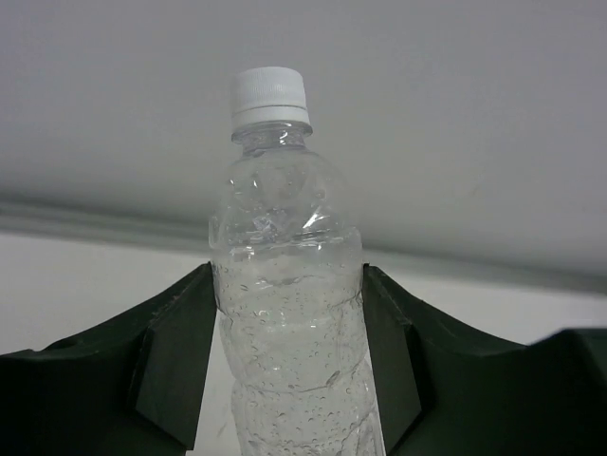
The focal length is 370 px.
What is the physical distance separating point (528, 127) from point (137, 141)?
1.454ft

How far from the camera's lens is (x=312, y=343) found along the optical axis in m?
0.131

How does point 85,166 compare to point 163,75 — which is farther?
point 85,166

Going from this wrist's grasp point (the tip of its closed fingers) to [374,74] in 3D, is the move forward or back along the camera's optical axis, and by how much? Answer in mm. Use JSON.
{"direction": "forward", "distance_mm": 214}

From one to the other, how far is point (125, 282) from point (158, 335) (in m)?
0.433

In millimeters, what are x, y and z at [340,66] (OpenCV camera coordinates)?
(33, -155, 356)

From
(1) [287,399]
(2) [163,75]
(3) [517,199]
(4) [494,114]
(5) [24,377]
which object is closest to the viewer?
(5) [24,377]

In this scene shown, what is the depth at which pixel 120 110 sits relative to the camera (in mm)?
386

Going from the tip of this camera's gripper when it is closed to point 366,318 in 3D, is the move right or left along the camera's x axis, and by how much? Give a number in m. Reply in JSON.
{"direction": "right", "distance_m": 0.029}

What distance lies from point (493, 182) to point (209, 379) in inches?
17.08

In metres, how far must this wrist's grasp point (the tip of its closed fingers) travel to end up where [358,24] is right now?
0.270

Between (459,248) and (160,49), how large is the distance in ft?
1.664

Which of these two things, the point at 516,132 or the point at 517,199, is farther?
the point at 517,199

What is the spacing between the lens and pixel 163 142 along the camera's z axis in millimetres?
420

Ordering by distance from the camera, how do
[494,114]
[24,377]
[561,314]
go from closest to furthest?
[24,377] → [494,114] → [561,314]

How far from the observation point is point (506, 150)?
1.457 ft

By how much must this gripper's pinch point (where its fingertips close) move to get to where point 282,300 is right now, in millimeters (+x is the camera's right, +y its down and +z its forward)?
(-2, 7, -20)

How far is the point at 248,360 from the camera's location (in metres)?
0.134

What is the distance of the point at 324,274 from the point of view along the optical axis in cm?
13.1

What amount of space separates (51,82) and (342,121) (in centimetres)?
29.4

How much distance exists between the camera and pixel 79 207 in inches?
19.76

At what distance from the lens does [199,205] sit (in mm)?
505

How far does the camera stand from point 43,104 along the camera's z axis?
1.241ft

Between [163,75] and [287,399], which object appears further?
[163,75]

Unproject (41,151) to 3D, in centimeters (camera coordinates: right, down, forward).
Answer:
(-30.8, -8.9, 42.6)

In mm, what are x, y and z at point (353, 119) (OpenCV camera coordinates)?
(50, -118, 404)

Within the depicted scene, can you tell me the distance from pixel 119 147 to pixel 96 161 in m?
0.041
